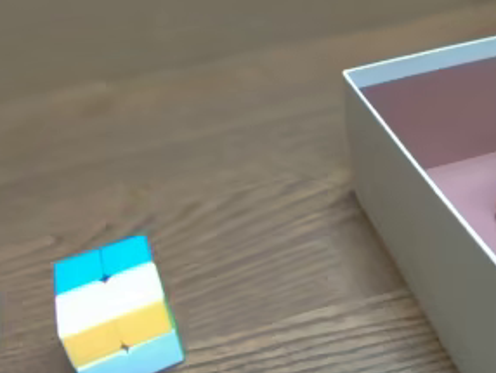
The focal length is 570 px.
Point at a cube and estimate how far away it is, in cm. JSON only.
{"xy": [117, 327], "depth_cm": 26.0}
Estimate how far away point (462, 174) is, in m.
0.387
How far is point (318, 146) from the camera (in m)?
0.443
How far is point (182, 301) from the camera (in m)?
0.324
